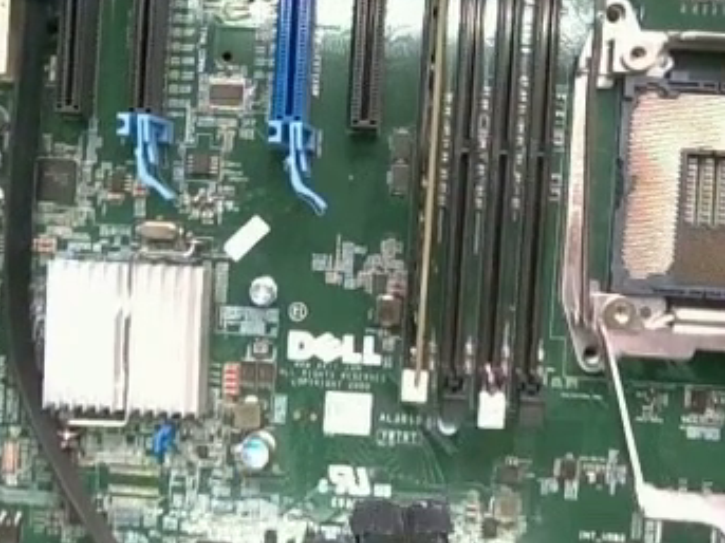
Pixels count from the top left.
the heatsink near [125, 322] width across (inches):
1.8
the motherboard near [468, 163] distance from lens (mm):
228
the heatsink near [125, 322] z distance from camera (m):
0.229
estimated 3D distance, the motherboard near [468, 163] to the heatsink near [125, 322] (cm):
10.4
